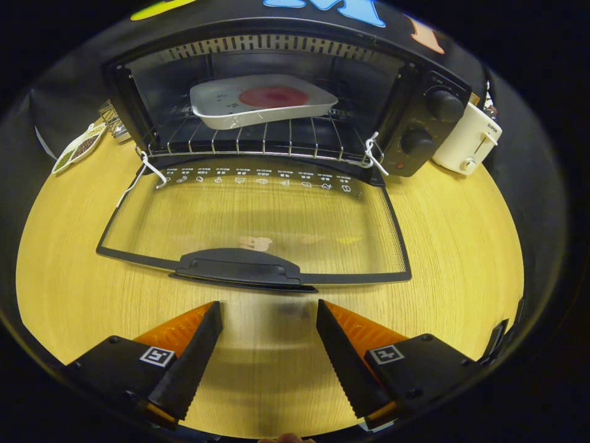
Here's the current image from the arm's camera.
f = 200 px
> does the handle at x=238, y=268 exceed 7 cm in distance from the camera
yes
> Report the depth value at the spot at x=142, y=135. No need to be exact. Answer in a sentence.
The camera is separated from the spot at x=142, y=135 by 14 cm.
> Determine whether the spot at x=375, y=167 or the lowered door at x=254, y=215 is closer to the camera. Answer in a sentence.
The spot at x=375, y=167 and the lowered door at x=254, y=215 differ in depth, and the closer of them is the lowered door at x=254, y=215.
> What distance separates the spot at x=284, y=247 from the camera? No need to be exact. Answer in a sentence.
The range from the camera to the spot at x=284, y=247 is 16 cm.
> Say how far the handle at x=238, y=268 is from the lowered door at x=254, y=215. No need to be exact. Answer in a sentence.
Taking depth into account, the handle at x=238, y=268 and the lowered door at x=254, y=215 are 6 cm apart.
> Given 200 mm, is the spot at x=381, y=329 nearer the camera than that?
yes
